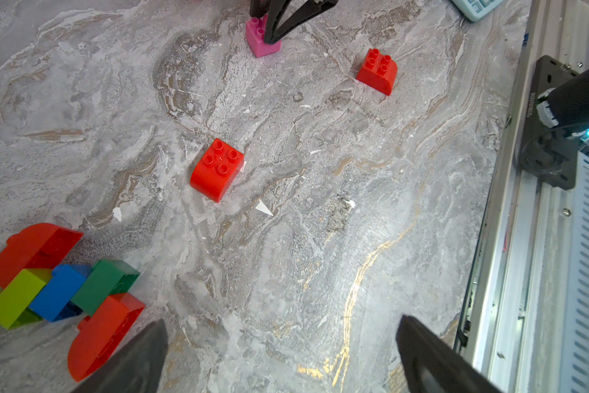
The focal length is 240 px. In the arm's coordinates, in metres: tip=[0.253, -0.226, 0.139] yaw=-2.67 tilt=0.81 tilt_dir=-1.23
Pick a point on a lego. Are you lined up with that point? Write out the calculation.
Lego: at (216, 171)
Where the gripper would land if lowered straight down: (263, 302)
Offset right in the picture ≈ -0.047 m
Offset up in the picture ≈ 0.105 m
Picture right, in the arm's axes = (cos(yaw), sin(yaw)) = (cos(-2.67), sin(-2.67)) = (-0.891, -0.454)
Picture up, in the arm's axes = (-sin(yaw), cos(yaw)) = (0.454, -0.891)
Move = offset right × picture right + offset up × picture up = -0.047 × (-0.891, -0.454) + 0.105 × (0.454, -0.891) = (0.090, -0.072) m
Target = tip + move = (0.253, -0.226) + (0.090, -0.072) = (0.343, -0.298) m
Distance to move = √(0.090² + (-0.072)²) = 0.115 m
Lined up (within 0.02 m)? 0.115 ≥ 0.02, so no
